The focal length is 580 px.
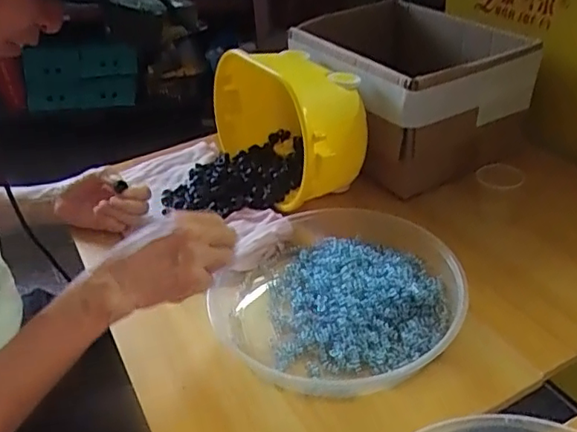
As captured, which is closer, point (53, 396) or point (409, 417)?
point (409, 417)

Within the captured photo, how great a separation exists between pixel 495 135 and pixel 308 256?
0.301 meters

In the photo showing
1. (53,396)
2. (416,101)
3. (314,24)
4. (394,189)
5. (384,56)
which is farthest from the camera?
(384,56)

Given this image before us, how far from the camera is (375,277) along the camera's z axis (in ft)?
1.784

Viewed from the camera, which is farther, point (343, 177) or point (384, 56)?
point (384, 56)

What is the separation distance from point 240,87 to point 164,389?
0.420 meters

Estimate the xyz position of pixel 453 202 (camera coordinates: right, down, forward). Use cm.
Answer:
(18.9, -1.6, 66.6)

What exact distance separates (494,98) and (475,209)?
0.457 feet

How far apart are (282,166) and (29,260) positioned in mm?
340

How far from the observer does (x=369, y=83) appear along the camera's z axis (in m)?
0.667

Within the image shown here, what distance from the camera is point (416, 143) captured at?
66.0cm

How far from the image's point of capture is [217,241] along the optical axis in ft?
1.642

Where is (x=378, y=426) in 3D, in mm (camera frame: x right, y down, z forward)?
(70, 165, 455)

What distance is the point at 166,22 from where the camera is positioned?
476 millimetres

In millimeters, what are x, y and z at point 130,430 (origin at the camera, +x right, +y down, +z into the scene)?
(-156, 212, 572)

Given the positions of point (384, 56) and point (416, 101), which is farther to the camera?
point (384, 56)

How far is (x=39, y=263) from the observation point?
2.403 feet

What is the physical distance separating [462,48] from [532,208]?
0.245 metres

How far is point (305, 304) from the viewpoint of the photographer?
54.9cm

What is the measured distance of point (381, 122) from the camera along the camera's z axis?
66.4 centimetres

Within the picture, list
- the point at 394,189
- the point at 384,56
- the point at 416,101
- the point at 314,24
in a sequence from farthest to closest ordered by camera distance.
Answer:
1. the point at 384,56
2. the point at 314,24
3. the point at 394,189
4. the point at 416,101

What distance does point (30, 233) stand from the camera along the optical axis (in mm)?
703

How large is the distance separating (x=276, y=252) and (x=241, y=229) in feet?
0.179
